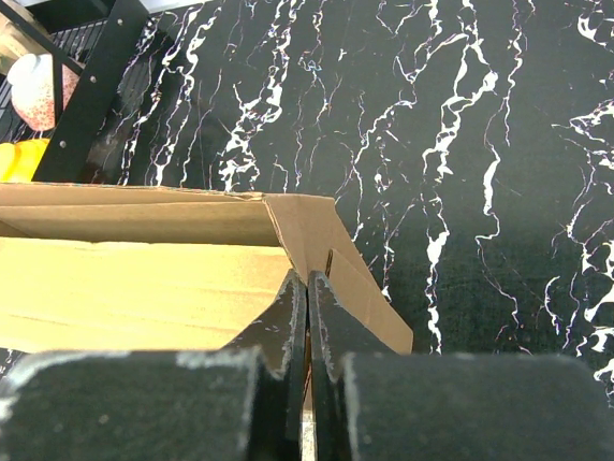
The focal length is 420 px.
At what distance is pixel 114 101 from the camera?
1.906ft

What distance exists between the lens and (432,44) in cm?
40.9

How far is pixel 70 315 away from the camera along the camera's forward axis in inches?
7.80

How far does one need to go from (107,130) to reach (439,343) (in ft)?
1.62

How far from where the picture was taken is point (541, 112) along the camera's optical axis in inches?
13.36

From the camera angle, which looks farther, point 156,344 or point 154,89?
point 154,89

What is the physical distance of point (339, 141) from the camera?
1.335 feet

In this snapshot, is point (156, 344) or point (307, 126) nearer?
point (156, 344)

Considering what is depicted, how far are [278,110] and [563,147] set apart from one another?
274 mm

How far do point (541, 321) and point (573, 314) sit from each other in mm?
21

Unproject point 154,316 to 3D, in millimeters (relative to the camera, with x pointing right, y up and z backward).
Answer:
(-65, -37, -180)

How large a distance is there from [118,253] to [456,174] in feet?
0.87

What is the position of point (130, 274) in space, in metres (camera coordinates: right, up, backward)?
(-0.081, -0.020, -0.194)

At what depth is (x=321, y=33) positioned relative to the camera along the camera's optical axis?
1.556 ft

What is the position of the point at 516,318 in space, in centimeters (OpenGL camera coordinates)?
(14.6, -6.1, -29.0)

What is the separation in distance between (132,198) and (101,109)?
1.371 ft

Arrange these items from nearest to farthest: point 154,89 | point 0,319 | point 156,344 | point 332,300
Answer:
point 332,300 < point 156,344 < point 0,319 < point 154,89

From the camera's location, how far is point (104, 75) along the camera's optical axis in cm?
53.5

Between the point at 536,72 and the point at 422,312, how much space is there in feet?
0.75

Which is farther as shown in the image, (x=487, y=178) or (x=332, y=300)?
(x=487, y=178)

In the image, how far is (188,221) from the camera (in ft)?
0.63

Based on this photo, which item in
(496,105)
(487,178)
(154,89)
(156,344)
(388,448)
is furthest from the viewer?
(154,89)

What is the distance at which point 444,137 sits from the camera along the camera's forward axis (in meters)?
0.36
